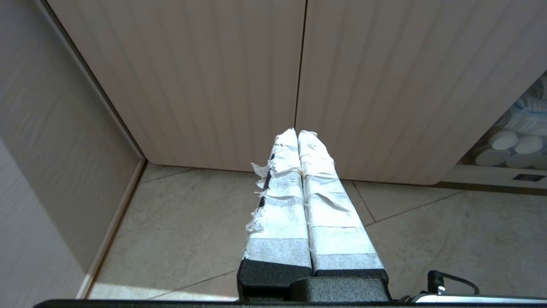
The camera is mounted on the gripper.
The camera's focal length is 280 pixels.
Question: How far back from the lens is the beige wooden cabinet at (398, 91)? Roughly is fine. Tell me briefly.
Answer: The camera is 55 centimeters from the beige wooden cabinet at (398, 91).

